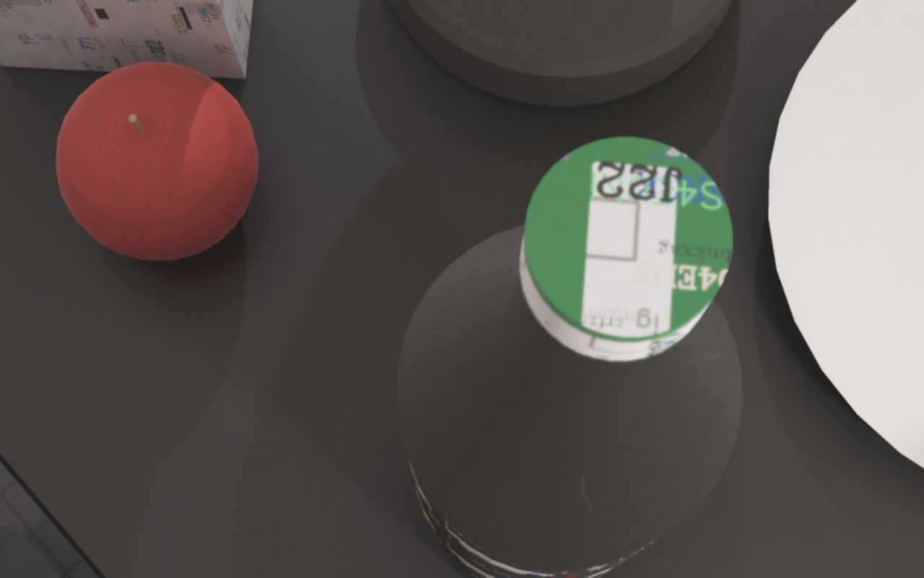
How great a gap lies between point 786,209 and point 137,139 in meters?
0.22

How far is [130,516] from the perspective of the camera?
500 millimetres

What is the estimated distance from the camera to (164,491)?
0.50m

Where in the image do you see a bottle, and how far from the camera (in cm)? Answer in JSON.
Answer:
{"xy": [576, 371], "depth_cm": 23.9}

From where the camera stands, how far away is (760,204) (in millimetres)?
529

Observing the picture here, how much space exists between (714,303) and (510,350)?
0.07 m

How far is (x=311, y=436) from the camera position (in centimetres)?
50.7

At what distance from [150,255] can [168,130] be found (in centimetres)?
4.5

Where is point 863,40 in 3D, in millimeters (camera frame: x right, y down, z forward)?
(143, -89, 525)

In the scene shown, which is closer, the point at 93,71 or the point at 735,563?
the point at 735,563

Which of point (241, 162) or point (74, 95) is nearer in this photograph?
point (241, 162)

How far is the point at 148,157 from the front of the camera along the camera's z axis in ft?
1.54

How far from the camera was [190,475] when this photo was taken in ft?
1.65

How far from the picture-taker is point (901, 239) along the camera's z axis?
52.1 centimetres

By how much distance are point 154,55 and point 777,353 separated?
244mm

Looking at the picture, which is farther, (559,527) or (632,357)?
(559,527)

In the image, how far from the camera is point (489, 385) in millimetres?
281

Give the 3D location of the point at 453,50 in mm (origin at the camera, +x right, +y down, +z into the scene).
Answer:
(-3, -84, 517)
